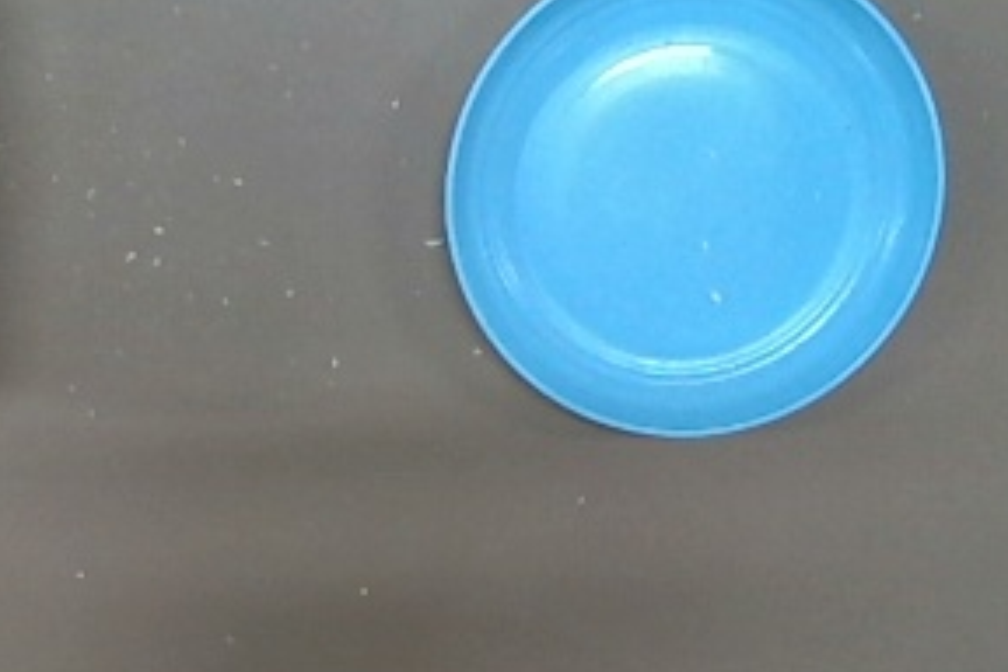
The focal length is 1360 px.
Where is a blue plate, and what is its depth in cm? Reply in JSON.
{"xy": [694, 183], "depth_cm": 56.3}
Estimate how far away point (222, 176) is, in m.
0.585
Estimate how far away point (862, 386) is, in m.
0.582
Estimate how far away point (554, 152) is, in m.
0.563
